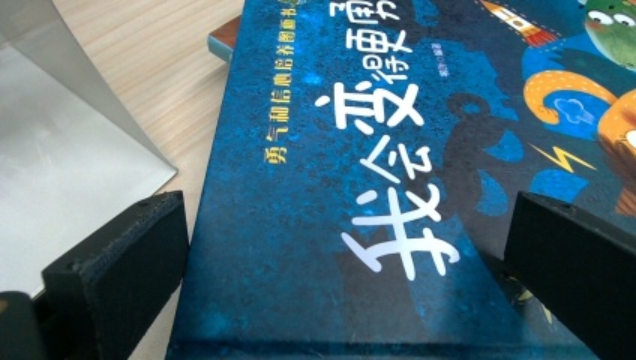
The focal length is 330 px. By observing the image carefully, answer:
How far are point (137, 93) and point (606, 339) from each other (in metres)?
0.207

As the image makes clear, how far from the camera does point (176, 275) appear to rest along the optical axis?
79 millimetres

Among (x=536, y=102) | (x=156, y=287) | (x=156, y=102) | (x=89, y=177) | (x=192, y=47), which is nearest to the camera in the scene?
(x=156, y=287)

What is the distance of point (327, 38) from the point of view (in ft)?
0.470

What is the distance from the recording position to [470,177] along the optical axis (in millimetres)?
100

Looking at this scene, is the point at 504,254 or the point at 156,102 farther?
the point at 156,102

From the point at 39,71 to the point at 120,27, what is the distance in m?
0.053

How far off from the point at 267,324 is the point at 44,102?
0.174m

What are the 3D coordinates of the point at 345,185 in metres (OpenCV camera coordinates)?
(0.008, 0.002, 0.096)

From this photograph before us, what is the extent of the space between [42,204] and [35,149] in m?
0.032

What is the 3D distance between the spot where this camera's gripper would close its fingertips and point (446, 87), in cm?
6.1

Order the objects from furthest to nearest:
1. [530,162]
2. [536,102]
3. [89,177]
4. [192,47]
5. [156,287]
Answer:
[192,47] → [89,177] → [536,102] → [530,162] → [156,287]

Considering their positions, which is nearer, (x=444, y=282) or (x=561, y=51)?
(x=444, y=282)

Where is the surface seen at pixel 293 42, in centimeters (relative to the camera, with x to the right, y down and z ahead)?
(-1.1, -5.9, 13.9)

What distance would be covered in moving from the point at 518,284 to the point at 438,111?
62 mm

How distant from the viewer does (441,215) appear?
92mm

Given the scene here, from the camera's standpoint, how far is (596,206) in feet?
0.319

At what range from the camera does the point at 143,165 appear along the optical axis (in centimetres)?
15.2

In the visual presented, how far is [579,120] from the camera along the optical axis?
0.120 m

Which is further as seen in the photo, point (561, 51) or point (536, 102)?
point (561, 51)

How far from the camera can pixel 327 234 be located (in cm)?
8.7

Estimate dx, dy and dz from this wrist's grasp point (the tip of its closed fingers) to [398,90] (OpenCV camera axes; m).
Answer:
(0.021, -0.041, 0.009)

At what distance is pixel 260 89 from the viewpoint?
0.387 feet

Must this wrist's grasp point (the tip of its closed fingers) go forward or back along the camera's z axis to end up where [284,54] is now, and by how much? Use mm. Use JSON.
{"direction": "forward", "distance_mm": 20}

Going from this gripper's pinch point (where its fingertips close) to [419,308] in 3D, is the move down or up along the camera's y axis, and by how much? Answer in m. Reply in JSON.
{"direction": "down", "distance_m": 0.024}

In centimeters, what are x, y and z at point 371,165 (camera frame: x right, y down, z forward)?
(1.6, -0.4, 10.0)

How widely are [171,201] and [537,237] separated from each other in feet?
0.282
